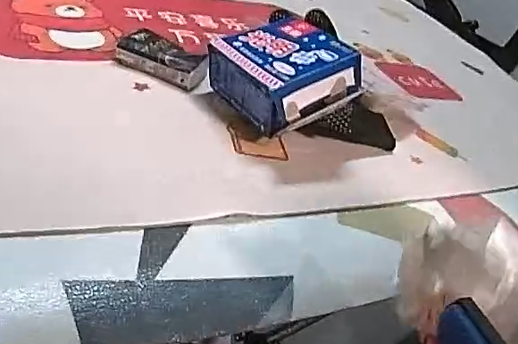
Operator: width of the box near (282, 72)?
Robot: About 10.2 cm, judging by the image.
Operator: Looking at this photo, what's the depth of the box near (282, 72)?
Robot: Maybe 35.5 cm.
